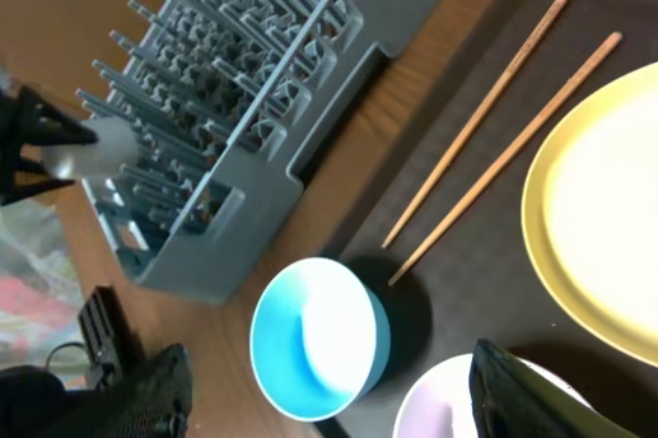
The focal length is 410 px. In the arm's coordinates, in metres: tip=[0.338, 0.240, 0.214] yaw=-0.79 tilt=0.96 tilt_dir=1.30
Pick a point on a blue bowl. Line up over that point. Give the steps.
Blue bowl: at (321, 331)
Going straight down, the gripper lands at: (522, 383)
Error right in the picture ≈ -0.155 m
Error up in the picture ≈ 0.044 m
Picture right, in the arm's axes = (cos(yaw), sin(yaw)) = (cos(-0.79), sin(-0.79)) = (0.704, -0.710)
Picture up, in the arm's axes = (-sin(yaw), cos(yaw)) = (0.710, 0.704)
Move = error right × picture right + error up × picture up = -0.155 × (0.704, -0.710) + 0.044 × (0.710, 0.704) = (-0.078, 0.141) m
New position = tip + move = (0.338, 0.240) + (-0.078, 0.141) = (0.260, 0.381) m
Length of the move = √((-0.078)² + 0.141²) = 0.161 m
Lined up already (within 0.02 m)? 0.161 ≥ 0.02, so no
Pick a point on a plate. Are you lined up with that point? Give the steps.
Plate: at (626, 205)
Going straight down, the gripper lands at: (522, 383)
Error right in the picture ≈ 0.077 m
Error up in the picture ≈ 0.104 m
Picture right, in the arm's axes = (cos(yaw), sin(yaw)) = (cos(-0.79), sin(-0.79)) = (0.704, -0.710)
Picture up, in the arm's axes = (-sin(yaw), cos(yaw)) = (0.710, 0.704)
Move = error right × picture right + error up × picture up = 0.077 × (0.704, -0.710) + 0.104 × (0.710, 0.704) = (0.128, 0.019) m
New position = tip + move = (0.338, 0.240) + (0.128, 0.019) = (0.466, 0.259) m
Length of the move = √(0.128² + 0.019²) = 0.129 m
Lined up (within 0.02 m)? 0.129 ≥ 0.02, so no
